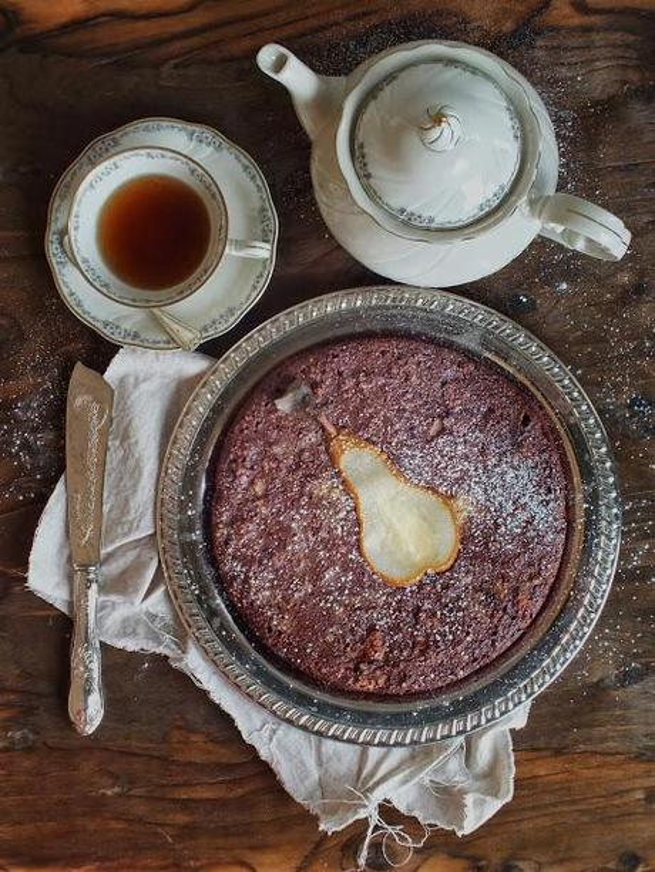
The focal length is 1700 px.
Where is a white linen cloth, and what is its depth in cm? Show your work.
Position in the image: (160, 630)
Edges: (61, 481), (459, 831)
Span in pixels = sqrt((459 - 61)^2 + (831 - 481)^2) = 530 px
Physical span ≈ 35.5 cm
Distance from the camera = focal length * physical span / span in pixels = 1700 * 35.5 / 530 = 113.9 cm
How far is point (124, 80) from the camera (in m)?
1.136
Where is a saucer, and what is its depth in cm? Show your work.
Position in the image: (228, 275)
Edges: (94, 329), (242, 152)
Span in pixels = sqrt((242 - 94)^2 + (329 - 152)^2) = 231 px
Physical span ≈ 15.2 cm
Distance from the camera = focal length * physical span / span in pixels = 1700 * 15.2 / 231 = 111.9 cm
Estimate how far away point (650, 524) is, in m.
1.160
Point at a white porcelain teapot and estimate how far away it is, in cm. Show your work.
Position in the image: (436, 162)
Edges: (259, 66), (624, 253)
Span in pixels = sqrt((624 - 259)^2 + (253 - 66)^2) = 410 px
Physical span ≈ 24.0 cm
Distance from the camera = focal length * physical span / span in pixels = 1700 * 24.0 / 410 = 99.5 cm
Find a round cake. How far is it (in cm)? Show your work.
Position in the image: (325, 515)
Edges: (259, 640), (519, 384)
Span in pixels = sqrt((519 - 259)^2 + (640 - 384)^2) = 365 px
Physical span ≈ 24.5 cm
Distance from the camera = focal length * physical span / span in pixels = 1700 * 24.5 / 365 = 114.1 cm
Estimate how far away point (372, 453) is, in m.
1.137
